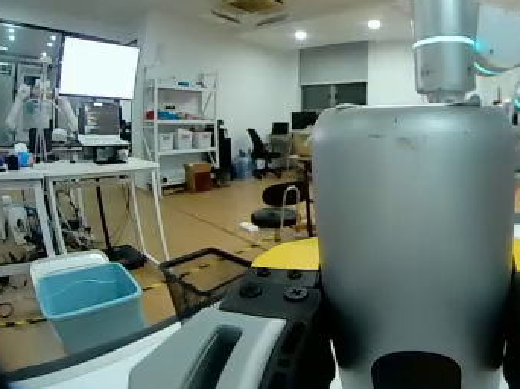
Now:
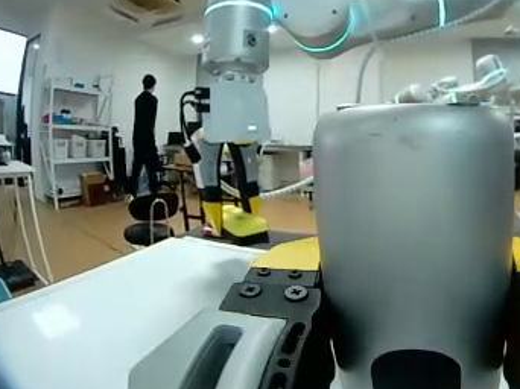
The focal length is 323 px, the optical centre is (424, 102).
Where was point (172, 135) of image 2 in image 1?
[277, 126]
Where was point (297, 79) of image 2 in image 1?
[402, 71]
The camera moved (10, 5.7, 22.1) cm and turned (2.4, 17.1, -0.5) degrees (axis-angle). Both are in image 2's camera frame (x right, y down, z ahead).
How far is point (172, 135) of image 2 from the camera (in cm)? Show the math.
Match in image 1: (277, 126)
Lens distortion: too large to triangulate
Depth by eye ≈ 430.9 cm
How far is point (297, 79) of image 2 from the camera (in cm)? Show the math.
Match in image 1: (402, 71)
Lens distortion: too large to triangulate
Depth by eye ≈ 495.4 cm
